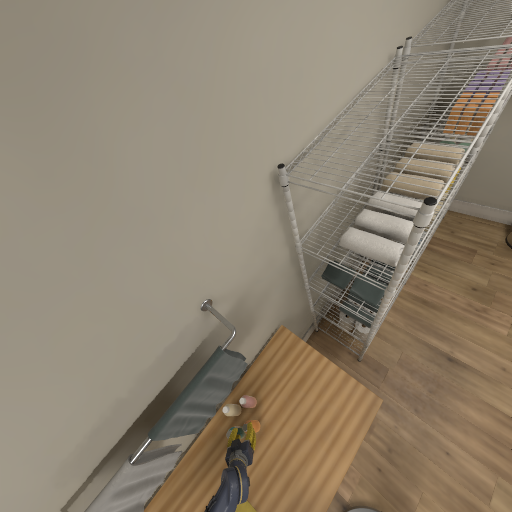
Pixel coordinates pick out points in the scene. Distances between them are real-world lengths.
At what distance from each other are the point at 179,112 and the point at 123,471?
2.864ft

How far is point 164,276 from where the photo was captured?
0.604 m

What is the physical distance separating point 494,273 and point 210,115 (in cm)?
270.6

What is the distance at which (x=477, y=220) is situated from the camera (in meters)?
2.279

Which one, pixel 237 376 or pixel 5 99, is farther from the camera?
pixel 237 376

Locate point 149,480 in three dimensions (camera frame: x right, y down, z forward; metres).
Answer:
(-0.325, 0.685, 0.671)

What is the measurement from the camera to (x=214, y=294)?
0.797 metres

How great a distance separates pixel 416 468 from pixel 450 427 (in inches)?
14.23

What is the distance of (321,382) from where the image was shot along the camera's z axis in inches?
44.24

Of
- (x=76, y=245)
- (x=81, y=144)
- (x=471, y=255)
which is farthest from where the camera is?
(x=471, y=255)

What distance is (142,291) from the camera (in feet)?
1.882

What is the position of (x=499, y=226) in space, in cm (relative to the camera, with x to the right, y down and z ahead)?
(241.5, -29.3, 218.1)

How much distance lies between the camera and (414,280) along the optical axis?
212.0cm

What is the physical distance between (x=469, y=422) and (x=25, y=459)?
2323mm

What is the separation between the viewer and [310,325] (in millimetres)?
2001

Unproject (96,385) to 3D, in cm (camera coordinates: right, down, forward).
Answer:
(-42.9, 34.8, 59.1)

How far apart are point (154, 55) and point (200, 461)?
153.3 centimetres

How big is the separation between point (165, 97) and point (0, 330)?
20.71 inches

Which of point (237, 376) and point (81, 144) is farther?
point (237, 376)

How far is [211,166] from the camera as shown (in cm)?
56.8

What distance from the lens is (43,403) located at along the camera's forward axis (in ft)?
1.660

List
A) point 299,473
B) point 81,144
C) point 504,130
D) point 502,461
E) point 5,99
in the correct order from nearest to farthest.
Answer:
point 5,99, point 81,144, point 299,473, point 502,461, point 504,130

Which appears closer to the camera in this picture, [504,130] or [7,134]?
[7,134]
